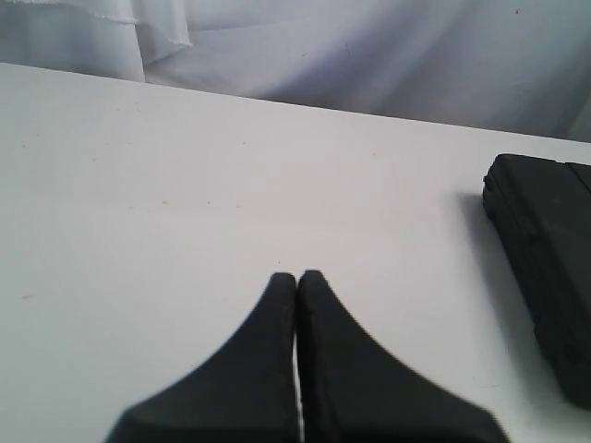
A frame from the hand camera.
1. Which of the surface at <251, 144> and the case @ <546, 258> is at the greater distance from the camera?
the surface at <251, 144>
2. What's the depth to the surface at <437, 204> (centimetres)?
about 48.9 cm
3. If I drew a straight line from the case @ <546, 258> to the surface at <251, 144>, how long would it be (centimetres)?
about 34.6 cm
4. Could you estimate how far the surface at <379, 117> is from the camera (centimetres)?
about 66.9 cm
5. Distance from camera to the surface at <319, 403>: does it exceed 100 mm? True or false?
false
